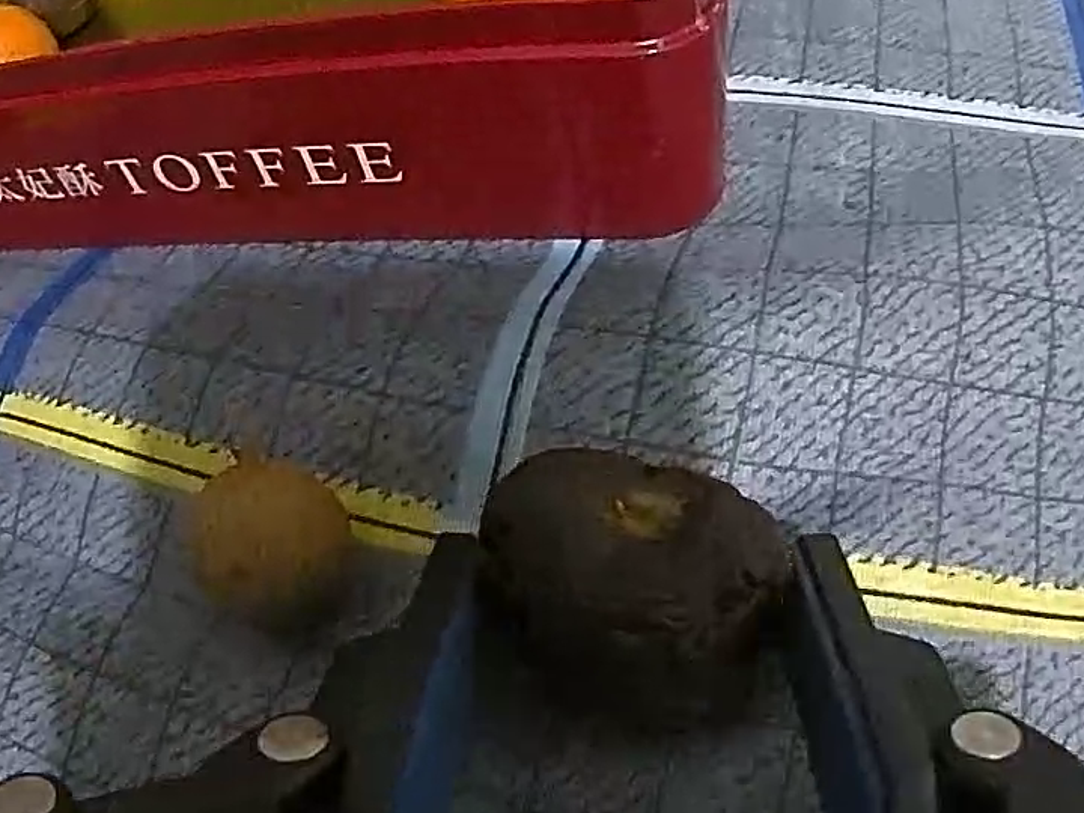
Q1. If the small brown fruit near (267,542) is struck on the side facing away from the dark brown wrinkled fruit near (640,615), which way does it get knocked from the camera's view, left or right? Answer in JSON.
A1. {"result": "right"}

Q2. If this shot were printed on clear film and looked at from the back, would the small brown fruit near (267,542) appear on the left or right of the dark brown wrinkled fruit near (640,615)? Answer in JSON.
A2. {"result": "right"}

